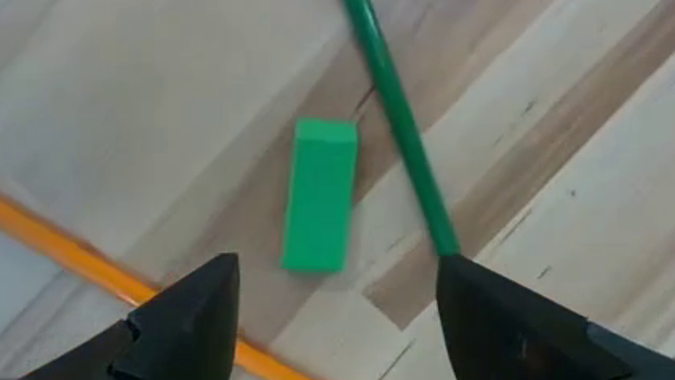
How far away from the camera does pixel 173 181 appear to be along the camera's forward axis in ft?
0.54

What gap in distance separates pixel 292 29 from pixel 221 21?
0.02m

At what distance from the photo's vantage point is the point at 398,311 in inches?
7.26

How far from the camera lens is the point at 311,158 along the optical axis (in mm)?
165

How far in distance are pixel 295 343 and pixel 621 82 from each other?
0.14 metres

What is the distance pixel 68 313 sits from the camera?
0.538 ft

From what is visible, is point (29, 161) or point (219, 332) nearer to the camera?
point (219, 332)

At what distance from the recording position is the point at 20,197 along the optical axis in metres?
0.16

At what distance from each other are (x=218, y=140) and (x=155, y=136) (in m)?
0.02

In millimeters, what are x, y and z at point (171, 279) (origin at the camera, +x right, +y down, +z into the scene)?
(-55, 29, 168)

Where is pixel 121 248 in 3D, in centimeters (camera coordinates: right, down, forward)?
(-7.0, 1.9, 16.4)

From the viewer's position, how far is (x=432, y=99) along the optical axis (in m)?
0.17

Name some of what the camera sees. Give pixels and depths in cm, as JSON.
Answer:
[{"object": "orange pencil", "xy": [105, 266], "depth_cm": 16.2}, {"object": "green eraser", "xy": [321, 197], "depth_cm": 16.7}, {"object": "dark green pencil", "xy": [392, 95], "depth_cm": 17.0}]

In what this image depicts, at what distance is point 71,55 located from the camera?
0.500 feet

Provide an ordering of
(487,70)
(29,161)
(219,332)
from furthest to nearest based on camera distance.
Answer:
1. (487,70)
2. (29,161)
3. (219,332)

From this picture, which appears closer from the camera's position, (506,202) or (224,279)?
(224,279)

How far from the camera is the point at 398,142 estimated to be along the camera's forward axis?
17.4cm

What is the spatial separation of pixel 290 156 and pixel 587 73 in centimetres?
10.5
